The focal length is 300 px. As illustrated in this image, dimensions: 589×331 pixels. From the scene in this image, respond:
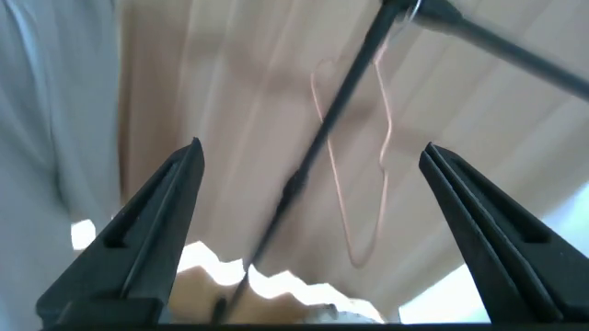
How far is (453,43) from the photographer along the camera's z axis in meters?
0.597

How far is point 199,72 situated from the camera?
0.622 metres

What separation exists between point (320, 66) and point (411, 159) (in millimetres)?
361

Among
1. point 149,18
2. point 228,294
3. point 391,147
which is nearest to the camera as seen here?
point 149,18

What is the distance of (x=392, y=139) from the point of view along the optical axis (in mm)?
750

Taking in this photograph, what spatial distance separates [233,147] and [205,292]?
58.7 cm

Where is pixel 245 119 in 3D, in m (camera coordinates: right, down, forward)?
(-0.112, -0.110, 0.703)

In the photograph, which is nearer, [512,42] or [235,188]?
[512,42]

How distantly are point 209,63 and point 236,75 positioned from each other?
0.057m

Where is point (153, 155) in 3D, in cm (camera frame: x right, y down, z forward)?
(-36.4, -3.0, 78.2)

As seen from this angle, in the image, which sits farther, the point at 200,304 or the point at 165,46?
the point at 200,304

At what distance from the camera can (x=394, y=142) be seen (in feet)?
2.481

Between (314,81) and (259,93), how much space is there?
12.0cm

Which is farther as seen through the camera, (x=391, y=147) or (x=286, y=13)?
(x=391, y=147)

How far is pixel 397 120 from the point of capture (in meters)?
0.714

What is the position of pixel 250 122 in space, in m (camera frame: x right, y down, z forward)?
(-0.100, -0.104, 0.710)

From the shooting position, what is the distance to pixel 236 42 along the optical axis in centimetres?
58.2

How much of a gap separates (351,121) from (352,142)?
0.197 feet

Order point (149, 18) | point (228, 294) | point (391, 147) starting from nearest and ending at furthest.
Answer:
point (149, 18), point (391, 147), point (228, 294)

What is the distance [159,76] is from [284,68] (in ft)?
0.860

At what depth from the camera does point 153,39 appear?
57.2 centimetres

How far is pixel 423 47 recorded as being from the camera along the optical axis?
23.58 inches

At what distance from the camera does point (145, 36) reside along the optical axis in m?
0.569
